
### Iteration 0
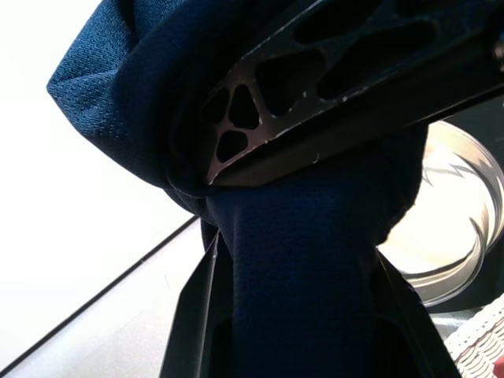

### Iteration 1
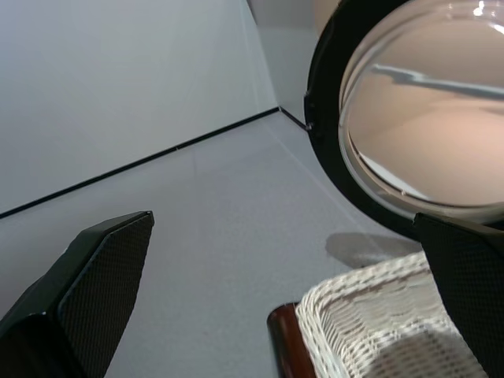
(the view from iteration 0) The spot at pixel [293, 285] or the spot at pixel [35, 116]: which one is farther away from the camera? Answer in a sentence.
The spot at pixel [35, 116] is deeper.
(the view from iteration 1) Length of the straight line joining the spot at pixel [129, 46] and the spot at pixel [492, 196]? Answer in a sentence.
I get 160.7 cm.
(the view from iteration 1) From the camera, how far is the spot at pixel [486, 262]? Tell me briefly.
7.6 cm.
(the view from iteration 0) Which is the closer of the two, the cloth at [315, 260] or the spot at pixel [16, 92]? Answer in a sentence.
The cloth at [315, 260] is closer.
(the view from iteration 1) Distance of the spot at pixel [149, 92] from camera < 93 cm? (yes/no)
No.
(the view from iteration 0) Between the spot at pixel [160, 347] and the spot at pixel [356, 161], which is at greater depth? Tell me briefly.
Looks like the spot at pixel [160, 347].
